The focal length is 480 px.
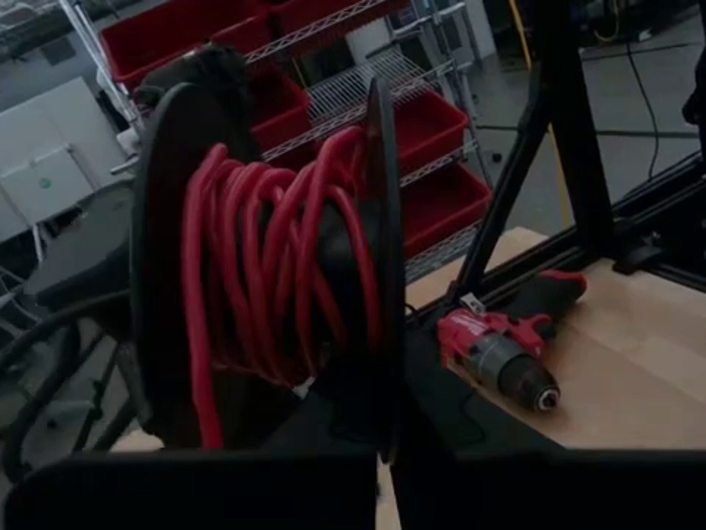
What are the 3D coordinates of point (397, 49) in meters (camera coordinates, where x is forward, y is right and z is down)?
(2.237, 0.208, -1.009)

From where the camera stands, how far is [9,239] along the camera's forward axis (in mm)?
4339

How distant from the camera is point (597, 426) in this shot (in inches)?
15.94

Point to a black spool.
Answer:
[163,243]

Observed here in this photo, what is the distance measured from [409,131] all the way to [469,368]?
1.735 m

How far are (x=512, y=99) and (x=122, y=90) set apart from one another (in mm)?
3515

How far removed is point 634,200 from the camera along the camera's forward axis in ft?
2.159

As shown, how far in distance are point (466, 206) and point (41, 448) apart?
99.86 inches

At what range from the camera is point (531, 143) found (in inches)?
21.54

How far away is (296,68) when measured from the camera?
1952 mm

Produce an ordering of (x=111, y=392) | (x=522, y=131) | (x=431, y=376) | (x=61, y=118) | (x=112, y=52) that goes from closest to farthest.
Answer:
(x=431, y=376), (x=522, y=131), (x=112, y=52), (x=111, y=392), (x=61, y=118)

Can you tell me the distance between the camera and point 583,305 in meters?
0.550

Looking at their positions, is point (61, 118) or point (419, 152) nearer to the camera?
point (419, 152)

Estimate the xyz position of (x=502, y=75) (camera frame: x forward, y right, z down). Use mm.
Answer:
(5035, 1566, -1987)

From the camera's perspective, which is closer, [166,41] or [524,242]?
[524,242]

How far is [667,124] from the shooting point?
8.983ft

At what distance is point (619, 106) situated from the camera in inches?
129.41

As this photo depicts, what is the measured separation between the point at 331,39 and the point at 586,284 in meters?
1.513
